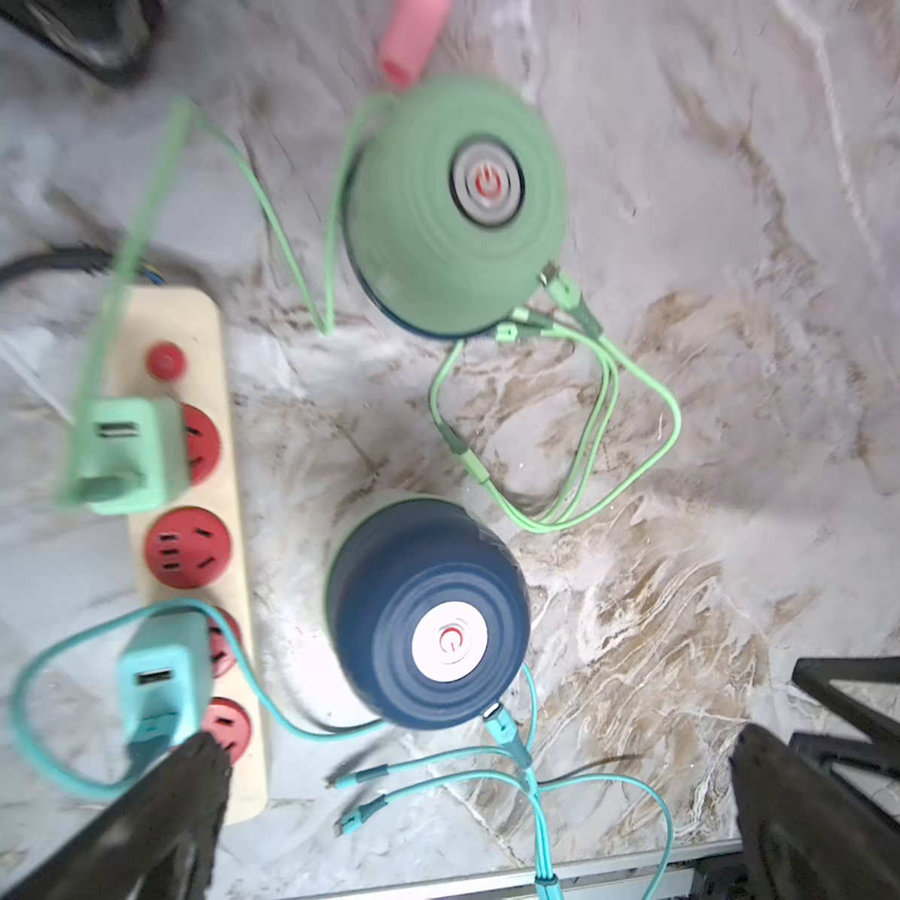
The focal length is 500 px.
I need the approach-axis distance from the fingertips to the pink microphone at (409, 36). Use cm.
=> About 25.8cm.
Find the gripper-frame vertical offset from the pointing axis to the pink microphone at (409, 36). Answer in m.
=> Up by 0.155m.
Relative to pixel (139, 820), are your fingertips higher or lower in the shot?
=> Higher.
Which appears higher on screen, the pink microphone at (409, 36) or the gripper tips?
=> The pink microphone at (409, 36).
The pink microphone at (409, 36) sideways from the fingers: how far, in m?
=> Left by 0.034m.
